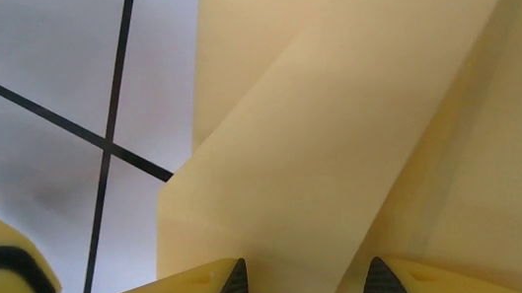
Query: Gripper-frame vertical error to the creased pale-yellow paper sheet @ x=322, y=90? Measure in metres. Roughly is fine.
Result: Up 0.04 m.
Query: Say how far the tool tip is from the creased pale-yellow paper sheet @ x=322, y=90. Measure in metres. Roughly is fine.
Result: Around 0.04 m.
